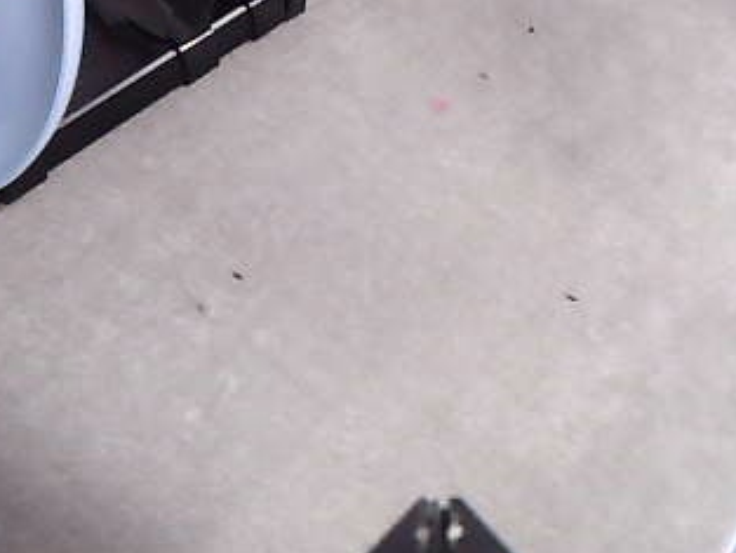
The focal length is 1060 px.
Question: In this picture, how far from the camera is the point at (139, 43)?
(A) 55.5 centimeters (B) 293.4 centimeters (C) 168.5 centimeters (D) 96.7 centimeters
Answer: (A) 55.5 centimeters

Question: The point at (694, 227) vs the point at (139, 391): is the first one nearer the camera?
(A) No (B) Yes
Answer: (A) No

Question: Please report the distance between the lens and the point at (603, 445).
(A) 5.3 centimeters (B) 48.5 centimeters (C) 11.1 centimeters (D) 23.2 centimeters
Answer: (B) 48.5 centimeters

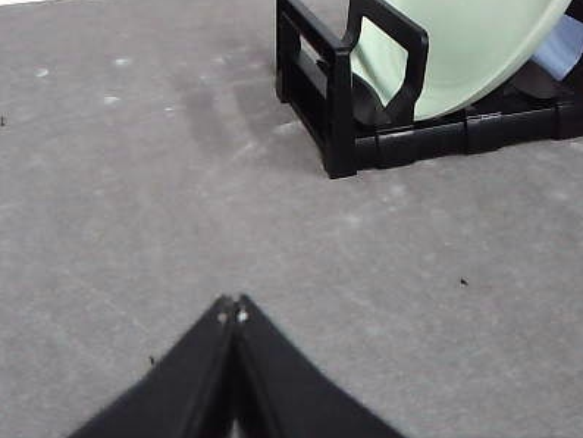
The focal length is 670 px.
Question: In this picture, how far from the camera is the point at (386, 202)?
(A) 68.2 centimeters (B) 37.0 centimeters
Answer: (B) 37.0 centimeters

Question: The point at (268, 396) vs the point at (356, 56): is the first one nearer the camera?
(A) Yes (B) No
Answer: (A) Yes

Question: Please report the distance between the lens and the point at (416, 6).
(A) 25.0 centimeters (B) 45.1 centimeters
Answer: (B) 45.1 centimeters

